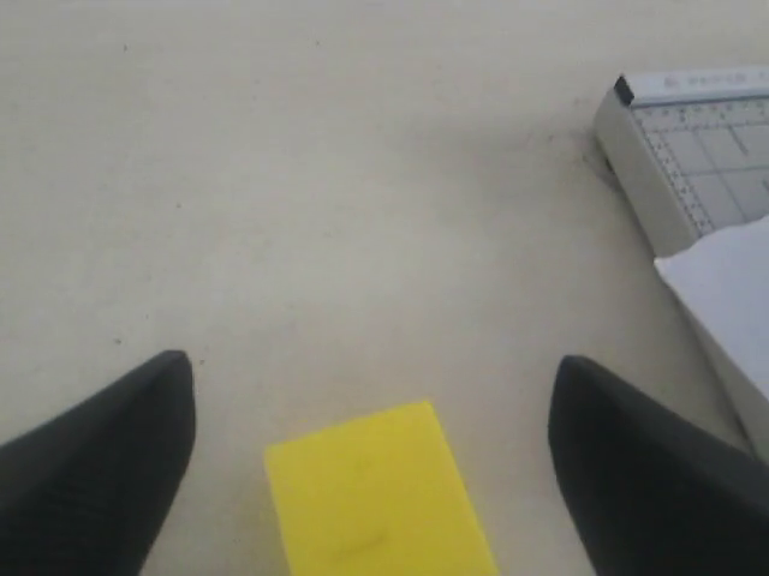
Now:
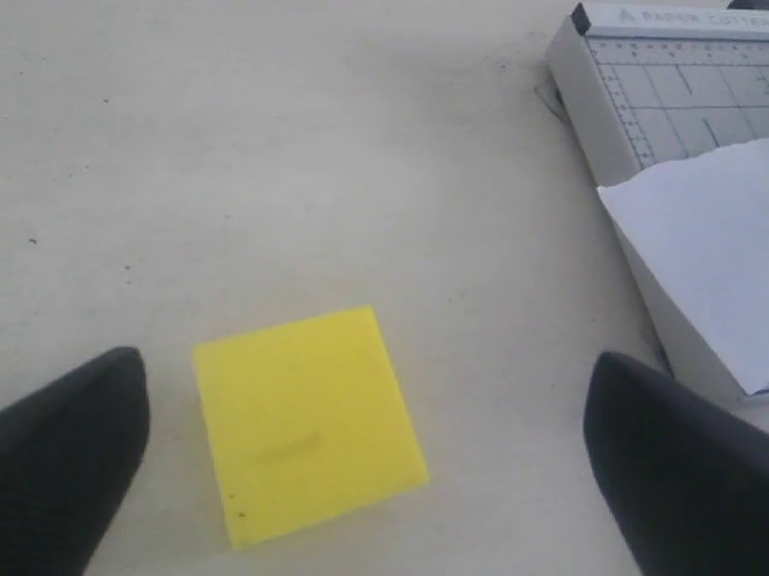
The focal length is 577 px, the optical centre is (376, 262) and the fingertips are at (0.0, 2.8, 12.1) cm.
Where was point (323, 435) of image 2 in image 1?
[390, 535]
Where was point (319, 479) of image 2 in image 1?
out of view
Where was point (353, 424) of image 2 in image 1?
[418, 522]
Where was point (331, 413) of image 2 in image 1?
[396, 512]
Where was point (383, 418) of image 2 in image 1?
[448, 516]
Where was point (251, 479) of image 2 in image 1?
out of view
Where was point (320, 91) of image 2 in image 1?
[373, 179]
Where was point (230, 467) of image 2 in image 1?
[303, 570]
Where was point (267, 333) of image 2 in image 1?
[332, 434]
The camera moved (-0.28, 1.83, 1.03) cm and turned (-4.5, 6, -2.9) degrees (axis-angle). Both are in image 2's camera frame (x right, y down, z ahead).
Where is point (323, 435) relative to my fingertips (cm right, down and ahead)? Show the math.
Match in image 1: (390, 535)
Lens distortion: small
Corrected for the turn = (390, 535) rotated by (4.5, -6, 2.9) degrees = (318, 481)
Disparity in y = 481 - 435 = 46 px
Pixels from centre = 481 - 262 = 219 px
Depth = (focal length × move down - pixels from centre × move ahead) / disparity = (577 × 1.83 - 219 × 1.03) / 46 = (1055.91 - 225.57) / 46 = 830.34 / 46 = 18.1 cm
Right of the camera = (x - centre x) × depth / focal length = (323 - 376) × 18.1 / 577 = -1.7 cm
Down from the camera = (y - centre y) × depth / focal length = (435 - 262) × 18.1 / 577 = 5.4 cm
Offset = (right, down, depth) - fingertips = (-1.7, 5.4, 18.1) - (0.0, 2.8, 12.1) = (-1.7, 2.6, 6.0) cm
Is that point where the fingertips would close? no
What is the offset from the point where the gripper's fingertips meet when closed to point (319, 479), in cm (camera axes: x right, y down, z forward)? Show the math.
Match in image 1: out of view, so can't triangulate
Depth ≈ 17.3 cm
Right of the camera = (x - centre x) × depth / focal length = (319 - 376) × 17.3 / 577 = -1.7 cm
Down from the camera = (y - centre y) × depth / focal length = (479 - 262) × 17.3 / 577 = 6.5 cm
Offset = (right, down, depth) - fingertips = (-1.7, 6.5, 17.3) - (0.0, 2.8, 12.1) = (-1.7, 3.7, 5.2) cm
Is that point where the fingertips would close? no
